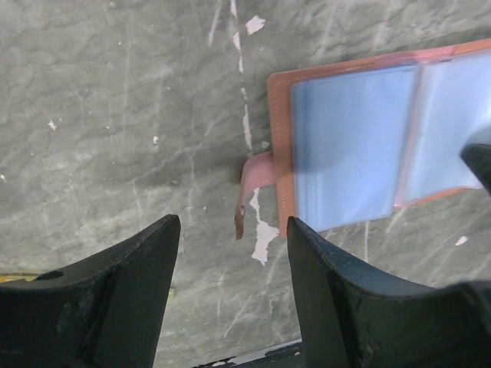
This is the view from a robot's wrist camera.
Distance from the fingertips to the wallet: 8.9 centimeters.
